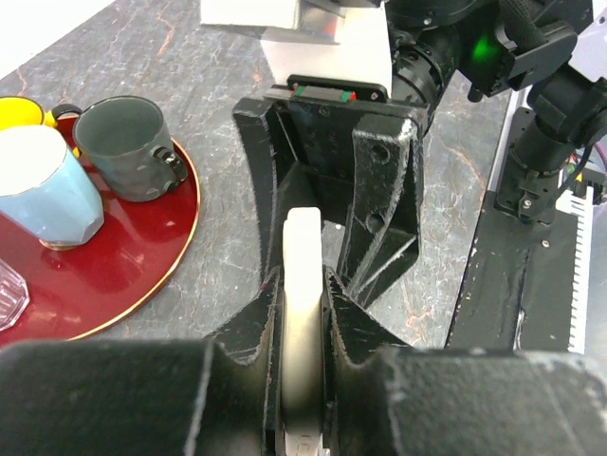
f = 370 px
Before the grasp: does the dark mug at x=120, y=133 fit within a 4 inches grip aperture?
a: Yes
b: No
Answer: a
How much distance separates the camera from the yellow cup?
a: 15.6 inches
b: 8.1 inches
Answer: a
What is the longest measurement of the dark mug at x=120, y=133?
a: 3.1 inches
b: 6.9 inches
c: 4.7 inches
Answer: c
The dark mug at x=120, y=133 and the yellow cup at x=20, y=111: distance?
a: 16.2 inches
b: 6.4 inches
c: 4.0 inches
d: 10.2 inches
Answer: c
